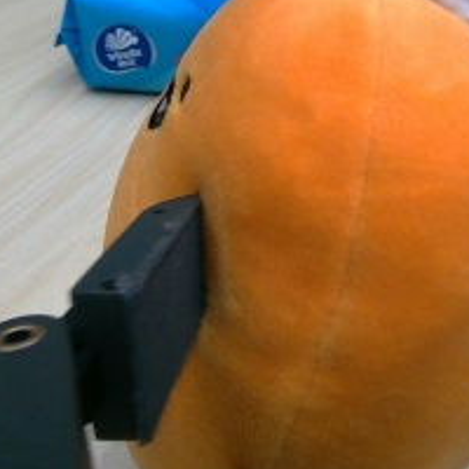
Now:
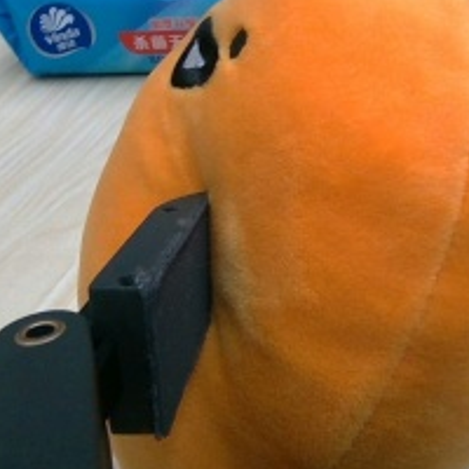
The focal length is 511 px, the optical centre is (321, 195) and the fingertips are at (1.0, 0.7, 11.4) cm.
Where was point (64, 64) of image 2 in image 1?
[121, 81]
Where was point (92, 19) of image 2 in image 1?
[155, 42]
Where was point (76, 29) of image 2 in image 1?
[138, 50]
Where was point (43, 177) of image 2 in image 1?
[97, 185]
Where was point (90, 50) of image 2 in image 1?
[148, 70]
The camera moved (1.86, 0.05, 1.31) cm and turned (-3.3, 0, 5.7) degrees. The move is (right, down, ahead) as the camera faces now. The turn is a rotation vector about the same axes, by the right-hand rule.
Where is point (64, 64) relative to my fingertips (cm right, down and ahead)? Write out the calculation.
In image 1: (121, 81)
Lens distortion: small
Without the rotation = (121, 81) rotated by (3.3, 0, -5.7) degrees = (106, 71)
Parallax in x = 106 - 64 = 42 px
Pixels from centre = 106 - 321 = -215 px
Depth = (focal length · move right - pixels from centre · move ahead) / parallax = (511 · 1.86 - (-215) · 1.31) / 42 = (950.46 - (-281.65)) / 42 = 1232.11 / 42 = 29.3 cm
Right of the camera ≈ -14.9 cm
Down from the camera ≈ -7.6 cm
Offset = (right, down, depth) - fingertips = (-14.9, -7.6, 29.3) - (1.0, 0.7, 11.4) = (-15.9, -8.3, 17.9) cm
If I closed now, would that point be between the fingertips? no
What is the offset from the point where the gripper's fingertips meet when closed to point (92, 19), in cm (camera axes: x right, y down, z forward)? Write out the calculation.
In image 1: (155, 42)
Lens distortion: small
Without the rotation = (155, 42) rotated by (3.3, 0, -5.7) degrees = (136, 27)
Parallax in x = 136 - 92 = 44 px
Pixels from centre = 136 - 321 = -185 px
Depth = (focal length · move right - pixels from centre · move ahead) / parallax = (511 · 1.86 - (-185) · 1.31) / 44 = (950.46 - (-242.35)) / 44 = 1192.81 / 44 = 27.1 cm
Right of the camera = (x - centre x) · depth / focal length = (92 - 321) · 27.1 / 511 = -12.1 cm
Down from the camera = (y - centre y) · depth / focal length = (19 - 195) · 27.1 / 511 = -9.3 cm
Offset = (right, down, depth) - fingertips = (-12.1, -9.3, 27.1) - (1.0, 0.7, 11.4) = (-13.1, -10.0, 15.7) cm
If I closed now, would that point be between the fingertips? no
